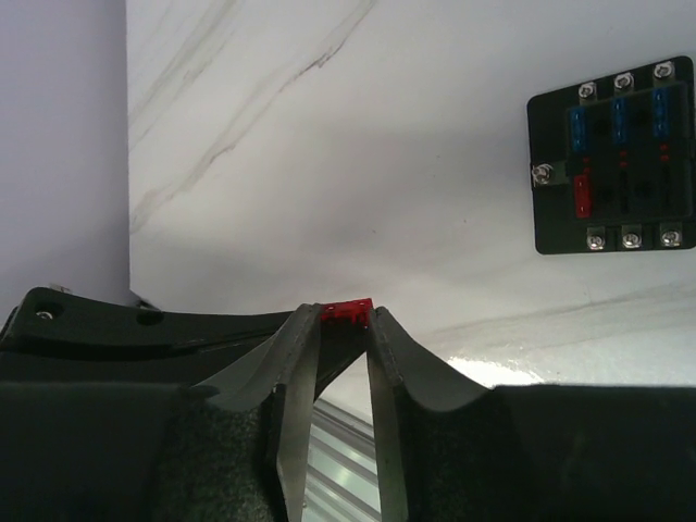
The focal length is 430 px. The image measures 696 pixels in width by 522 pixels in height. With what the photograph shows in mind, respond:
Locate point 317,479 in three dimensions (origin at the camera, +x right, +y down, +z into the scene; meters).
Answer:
(-0.030, 0.192, 0.378)

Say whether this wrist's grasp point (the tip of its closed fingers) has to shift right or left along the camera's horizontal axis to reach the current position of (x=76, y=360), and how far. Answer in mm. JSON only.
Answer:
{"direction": "left", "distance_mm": 85}

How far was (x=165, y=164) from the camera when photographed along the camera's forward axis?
1.701 ft

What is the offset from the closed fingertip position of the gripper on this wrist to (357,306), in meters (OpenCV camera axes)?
(0.008, -0.003, 0.002)

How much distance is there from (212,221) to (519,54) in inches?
13.27

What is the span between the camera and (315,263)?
0.356m

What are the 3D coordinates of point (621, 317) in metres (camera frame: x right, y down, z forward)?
(0.136, 0.027, 0.213)

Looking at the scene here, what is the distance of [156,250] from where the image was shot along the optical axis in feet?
1.836

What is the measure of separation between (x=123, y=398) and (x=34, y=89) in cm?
65.0

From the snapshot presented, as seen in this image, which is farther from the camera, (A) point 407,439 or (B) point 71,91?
(B) point 71,91

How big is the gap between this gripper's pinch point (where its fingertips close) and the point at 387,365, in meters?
0.057

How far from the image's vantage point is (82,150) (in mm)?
565

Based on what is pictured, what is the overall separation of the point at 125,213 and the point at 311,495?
1.536ft

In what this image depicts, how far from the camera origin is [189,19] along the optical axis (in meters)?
0.455

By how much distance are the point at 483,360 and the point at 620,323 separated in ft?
0.262

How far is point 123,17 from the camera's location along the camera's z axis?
0.571 metres

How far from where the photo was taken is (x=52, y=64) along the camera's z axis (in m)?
0.526

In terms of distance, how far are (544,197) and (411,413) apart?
0.650ft

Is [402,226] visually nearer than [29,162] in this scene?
Yes

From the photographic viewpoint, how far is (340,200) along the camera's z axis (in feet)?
1.089

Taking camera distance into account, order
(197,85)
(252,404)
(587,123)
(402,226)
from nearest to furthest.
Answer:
(252,404) → (587,123) → (402,226) → (197,85)

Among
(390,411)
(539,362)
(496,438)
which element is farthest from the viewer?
(539,362)

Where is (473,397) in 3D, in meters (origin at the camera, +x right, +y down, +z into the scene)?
(0.020, 0.022, 0.071)

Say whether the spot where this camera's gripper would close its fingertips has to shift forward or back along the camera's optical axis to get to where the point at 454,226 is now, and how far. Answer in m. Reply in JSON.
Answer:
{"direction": "forward", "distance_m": 0.121}

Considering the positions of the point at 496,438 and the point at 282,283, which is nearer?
the point at 496,438

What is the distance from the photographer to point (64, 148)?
0.551m

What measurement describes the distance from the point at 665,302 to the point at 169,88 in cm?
52.0
